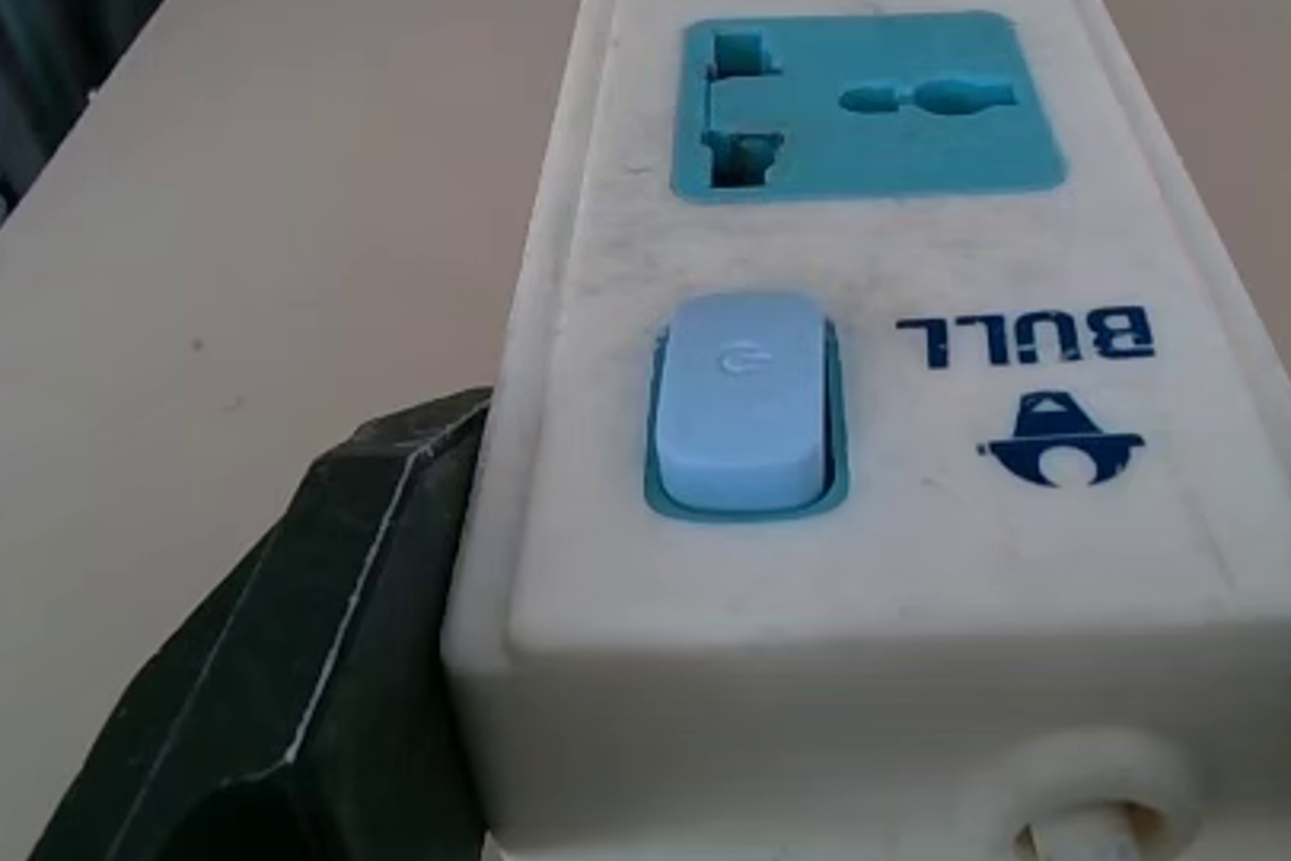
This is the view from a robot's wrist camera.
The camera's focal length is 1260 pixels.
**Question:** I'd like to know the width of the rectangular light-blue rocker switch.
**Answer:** around 1.0cm

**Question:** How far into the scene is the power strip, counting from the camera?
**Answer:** around 7.4cm

